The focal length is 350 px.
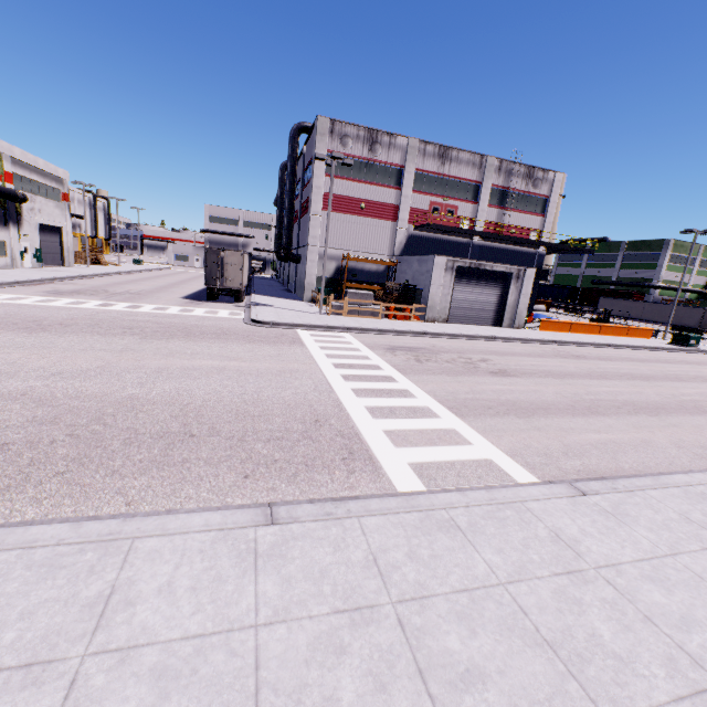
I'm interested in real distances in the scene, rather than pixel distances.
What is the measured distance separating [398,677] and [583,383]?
48.0 feet

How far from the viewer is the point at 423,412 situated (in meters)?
9.33

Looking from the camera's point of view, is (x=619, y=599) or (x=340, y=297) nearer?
(x=619, y=599)

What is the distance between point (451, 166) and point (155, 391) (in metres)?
32.9

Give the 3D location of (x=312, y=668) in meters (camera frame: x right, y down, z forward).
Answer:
(-0.33, 2.55, 2.86)

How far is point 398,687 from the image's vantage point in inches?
110

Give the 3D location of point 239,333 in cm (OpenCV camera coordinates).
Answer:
(-539, -96, 1667)

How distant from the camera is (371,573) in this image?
150 inches

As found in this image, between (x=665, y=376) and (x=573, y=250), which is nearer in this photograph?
(x=665, y=376)

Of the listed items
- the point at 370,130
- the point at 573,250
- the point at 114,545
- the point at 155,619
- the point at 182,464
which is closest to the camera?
the point at 155,619

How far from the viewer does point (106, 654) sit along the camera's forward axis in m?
2.79

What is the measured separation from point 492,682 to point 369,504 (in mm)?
2299

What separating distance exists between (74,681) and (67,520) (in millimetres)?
2282

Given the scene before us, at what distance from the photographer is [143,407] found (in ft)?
25.6

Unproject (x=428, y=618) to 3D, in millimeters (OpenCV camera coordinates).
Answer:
(716, 2539, 3393)

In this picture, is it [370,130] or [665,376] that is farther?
[370,130]

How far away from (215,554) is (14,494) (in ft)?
10.6

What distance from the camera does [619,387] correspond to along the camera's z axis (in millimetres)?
14438

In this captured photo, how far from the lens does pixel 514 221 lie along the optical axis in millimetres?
35500

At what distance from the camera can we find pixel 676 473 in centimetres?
735

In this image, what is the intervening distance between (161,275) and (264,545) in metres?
52.2

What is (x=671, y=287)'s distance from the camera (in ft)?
211

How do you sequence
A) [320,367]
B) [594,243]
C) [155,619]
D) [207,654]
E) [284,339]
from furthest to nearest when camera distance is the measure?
[594,243], [284,339], [320,367], [155,619], [207,654]
